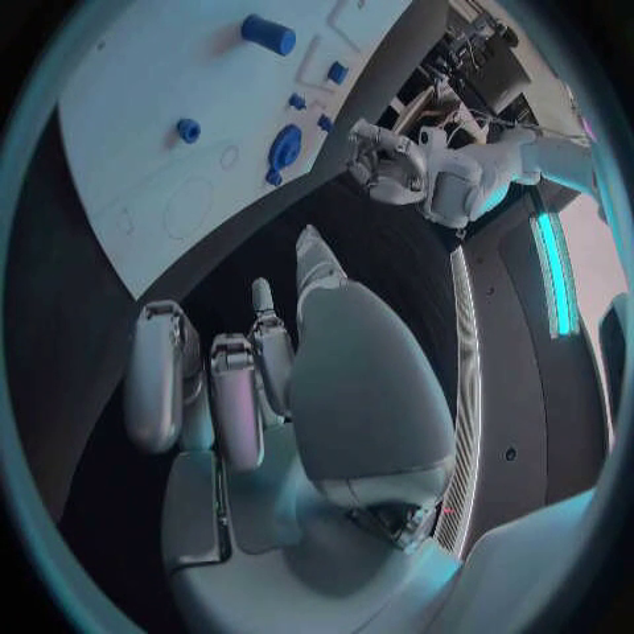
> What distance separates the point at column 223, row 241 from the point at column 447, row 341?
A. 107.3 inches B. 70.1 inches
B
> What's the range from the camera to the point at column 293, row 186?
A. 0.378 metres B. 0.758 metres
A
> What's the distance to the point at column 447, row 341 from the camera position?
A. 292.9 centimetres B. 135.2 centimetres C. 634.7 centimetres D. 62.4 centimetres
B
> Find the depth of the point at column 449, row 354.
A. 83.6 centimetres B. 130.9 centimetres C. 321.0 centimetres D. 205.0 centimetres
B
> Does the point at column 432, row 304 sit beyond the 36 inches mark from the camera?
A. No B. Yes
B
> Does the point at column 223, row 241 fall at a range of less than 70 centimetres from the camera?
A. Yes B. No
A
